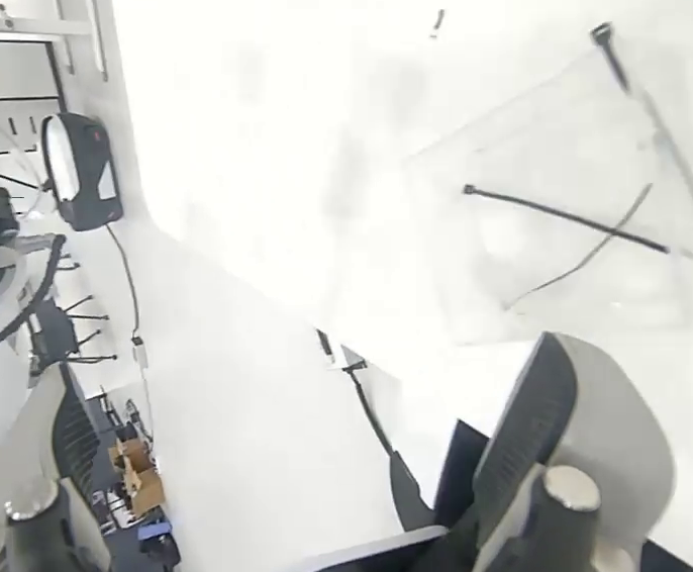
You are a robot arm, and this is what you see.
Q1. Distance from camera to the surface at (171, 130) minus distance to the surface at (645, 241): what is it?
A1. 30.7 cm

Q2. The surface at (488, 99) — depth?
A2. 22.8 cm

Q3. Give me the direct distance from the surface at (488, 99) to the surface at (322, 372).
A3. 146.0 cm

Q4. Depth to the surface at (627, 404), please.
A4. 8.2 cm

Q5. Tell me the distance from the viewpoint to the surface at (322, 372).
A5. 162.2 cm

Q6. How far off is the surface at (125, 211) from whoever took this picture?
A6. 289.2 cm

Q7. What's the z-distance of the surface at (414, 189) from the camera?
A7. 27.2 cm

Q8. Taking depth into account, what's the distance between the surface at (125, 211) and the surface at (414, 189)?
A8. 306.0 cm

